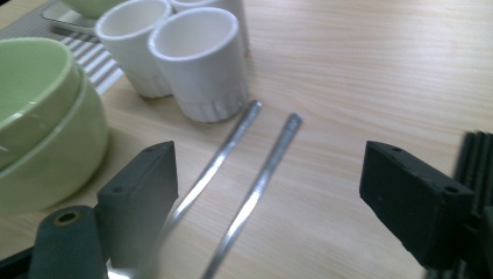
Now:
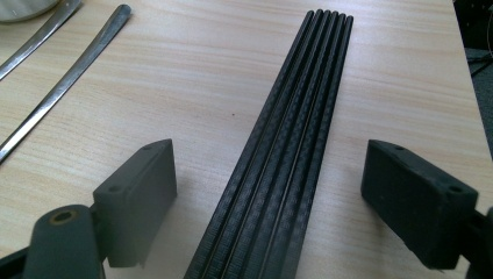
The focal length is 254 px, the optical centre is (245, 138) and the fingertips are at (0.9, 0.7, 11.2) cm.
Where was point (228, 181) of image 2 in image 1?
out of view
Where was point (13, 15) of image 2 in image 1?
[216, 118]
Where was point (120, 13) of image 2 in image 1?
[292, 120]
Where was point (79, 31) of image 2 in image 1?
[261, 133]
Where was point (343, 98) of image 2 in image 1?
out of view
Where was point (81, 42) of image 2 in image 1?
[265, 144]
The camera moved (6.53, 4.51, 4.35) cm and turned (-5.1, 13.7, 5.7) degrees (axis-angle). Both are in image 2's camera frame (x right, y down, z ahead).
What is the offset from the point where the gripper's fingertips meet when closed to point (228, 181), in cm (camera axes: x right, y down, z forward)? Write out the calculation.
In image 1: out of view, so can't triangulate
Depth ≈ 10.4 cm
Right of the camera = (x − centre x) × depth / focal length = (228 − 245) × 10.4 / 254 = -0.7 cm
Down from the camera = (y − centre y) × depth / focal length = (181 − 138) × 10.4 / 254 = 1.8 cm
From the fingertips = (right, down, depth) − fingertips = (-0.7, 1.8, 10.4) − (0.9, 0.7, 11.2) = (-1.6, 1.1, -0.8) cm
If I closed now, would that point be between the fingertips? yes
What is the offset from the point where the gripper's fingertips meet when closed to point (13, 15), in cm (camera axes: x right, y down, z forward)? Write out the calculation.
In image 1: (216, 118)
Lens distortion: small
With the camera's turn undone = (216, 118) rotated by (5.1, -13.7, -5.7) degrees = (148, 99)
Disparity in x = 148 − 13 = 135 px
Pixels from centre = 148 − 245 = -97 px
Depth = (focal length × move right − pixels from centre × move ahead) / disparity = (254 × 6.53 − (-97) × 4.35) / 135 = (1658.62 − (-421.95)) / 135 = 2080.57 / 135 = 15.4 cm
Right of the camera = (x − centre x) × depth / focal length = (13 − 245) × 15.4 / 254 = -14.1 cm
Down from the camera = (y − centre y) × depth / focal length = (15 − 138) × 15.4 / 254 = -7.5 cm
From the fingertips = (right, down, depth) − fingertips = (-14.1, -7.5, 15.4) − (0.9, 0.7, 11.2) = (-15.0, -8.2, 4.2) cm
If I closed now, would that point be between the fingertips? no
